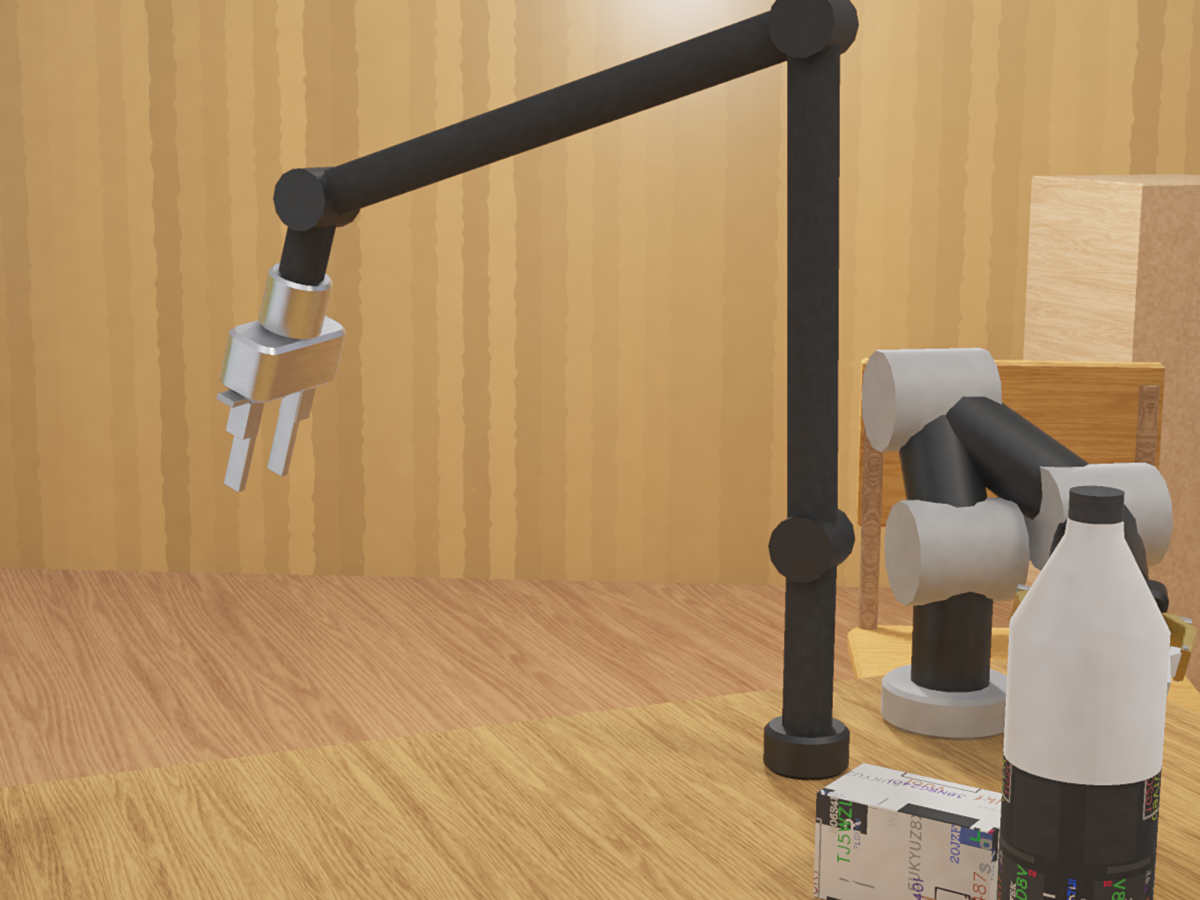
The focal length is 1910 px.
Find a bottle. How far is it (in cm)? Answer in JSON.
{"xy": [1084, 719], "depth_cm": 104.4}
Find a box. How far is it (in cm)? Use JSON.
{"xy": [905, 838], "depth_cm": 122.9}
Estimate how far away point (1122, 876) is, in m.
1.062
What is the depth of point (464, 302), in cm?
473.0
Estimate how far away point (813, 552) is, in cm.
145.8
